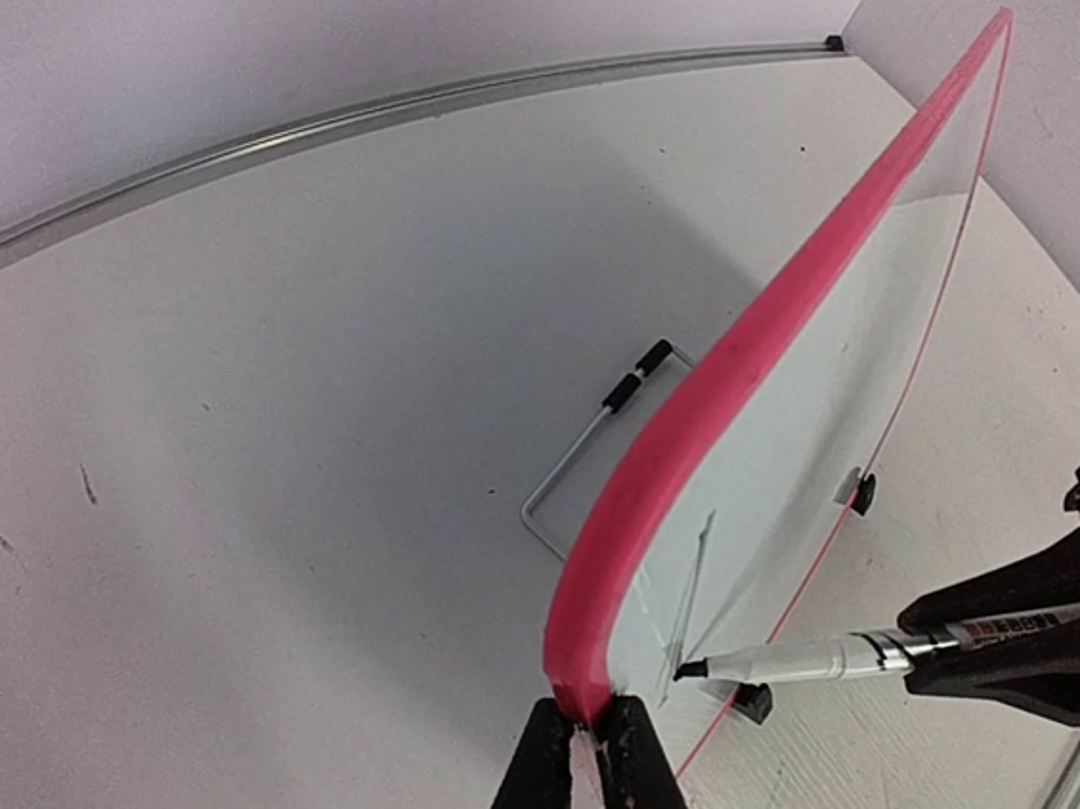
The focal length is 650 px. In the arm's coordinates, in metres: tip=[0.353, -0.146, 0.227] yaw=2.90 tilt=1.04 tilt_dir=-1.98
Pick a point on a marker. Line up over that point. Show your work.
Marker: pixel (872, 653)
Spot straight below the gripper: (468, 740)
Gap right in the picture ≈ 0.065 m
Gap up in the picture ≈ 0.012 m
Picture right, in the arm's axes = (cos(yaw), sin(yaw)) = (cos(2.90), sin(2.90)) = (-0.971, 0.239)
Picture up, in the arm's axes = (-sin(yaw), cos(yaw)) = (-0.239, -0.971)
Move = gap right × picture right + gap up × picture up = 0.065 × (-0.971, 0.239) + 0.012 × (-0.239, -0.971) = (-0.066, 0.004) m
Target = tip + move = (0.353, -0.146) + (-0.066, 0.004) = (0.287, -0.142) m
Length of the move = √((-0.066)² + 0.004²) = 0.066 m
Lined up to begin with (within 0.02 m)? 0.066 ≥ 0.02, so no
